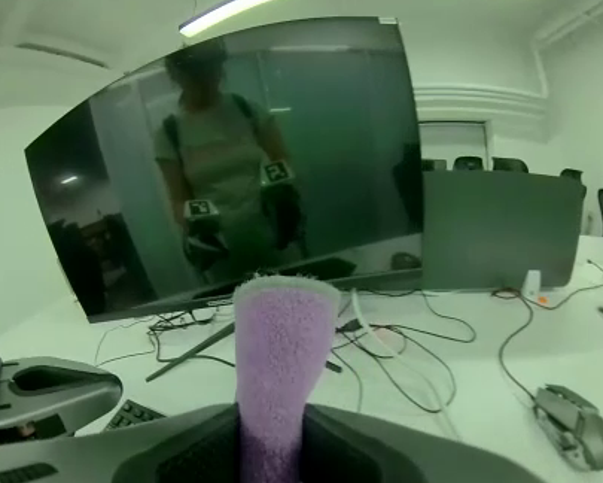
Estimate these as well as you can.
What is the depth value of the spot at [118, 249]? 29.5 centimeters.
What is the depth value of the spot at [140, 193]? 27.9 centimeters.
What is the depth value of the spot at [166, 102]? 25.4 centimeters.
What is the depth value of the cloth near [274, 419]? 6.9 centimeters.
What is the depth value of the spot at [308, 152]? 28.5 centimeters.
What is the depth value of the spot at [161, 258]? 30.4 centimeters.
